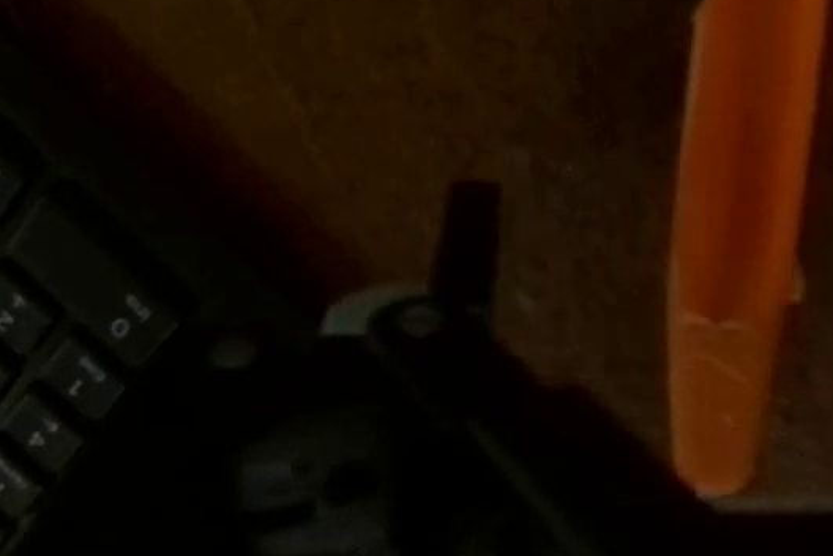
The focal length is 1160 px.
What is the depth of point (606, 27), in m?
0.173
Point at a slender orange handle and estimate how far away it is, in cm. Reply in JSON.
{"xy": [759, 30], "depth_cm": 15.2}
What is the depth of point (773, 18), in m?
0.151
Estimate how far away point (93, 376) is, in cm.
22.1
